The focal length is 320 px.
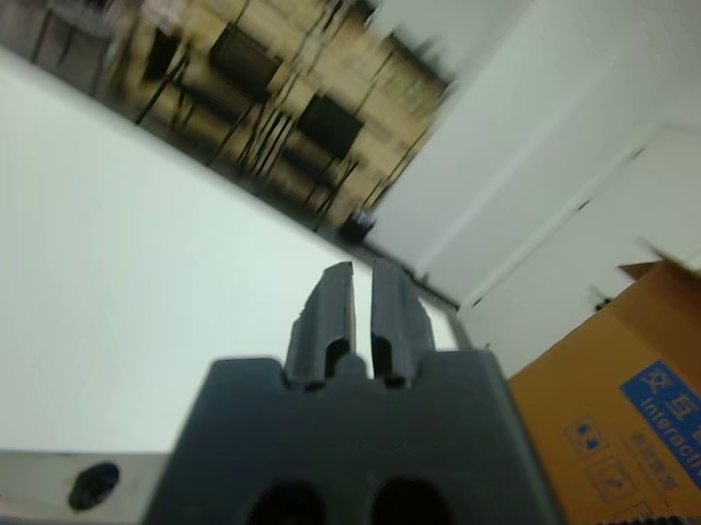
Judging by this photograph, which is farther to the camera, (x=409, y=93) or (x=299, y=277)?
(x=409, y=93)

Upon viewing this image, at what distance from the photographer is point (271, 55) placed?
226.1 centimetres

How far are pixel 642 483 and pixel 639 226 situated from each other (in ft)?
5.716

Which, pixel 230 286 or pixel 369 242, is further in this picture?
pixel 369 242

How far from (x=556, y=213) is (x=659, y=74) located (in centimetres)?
118.3

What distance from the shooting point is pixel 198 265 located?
0.391 meters

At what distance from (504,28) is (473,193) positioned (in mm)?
1181

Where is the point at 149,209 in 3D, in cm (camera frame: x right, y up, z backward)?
(-27.1, 9.1, -41.5)

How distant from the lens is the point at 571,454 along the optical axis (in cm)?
147.4

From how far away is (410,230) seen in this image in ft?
9.451

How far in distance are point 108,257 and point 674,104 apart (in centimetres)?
359.5

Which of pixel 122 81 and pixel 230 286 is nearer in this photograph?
pixel 230 286

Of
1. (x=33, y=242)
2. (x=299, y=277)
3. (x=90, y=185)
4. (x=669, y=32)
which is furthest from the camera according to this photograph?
(x=669, y=32)

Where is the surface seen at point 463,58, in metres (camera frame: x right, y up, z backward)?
(0.843, 1.835, -2.666)

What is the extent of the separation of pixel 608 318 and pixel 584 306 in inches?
27.79

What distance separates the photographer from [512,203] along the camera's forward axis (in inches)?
108.17

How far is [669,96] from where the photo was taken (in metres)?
2.360

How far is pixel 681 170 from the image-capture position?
6.980 feet

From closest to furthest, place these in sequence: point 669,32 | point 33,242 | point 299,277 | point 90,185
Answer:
point 33,242 < point 90,185 < point 299,277 < point 669,32

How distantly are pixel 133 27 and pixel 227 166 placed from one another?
3.374 feet

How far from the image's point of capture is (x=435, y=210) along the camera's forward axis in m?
2.795

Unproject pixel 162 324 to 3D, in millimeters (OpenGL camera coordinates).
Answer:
(-184, -40, -300)

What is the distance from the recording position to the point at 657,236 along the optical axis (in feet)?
6.829
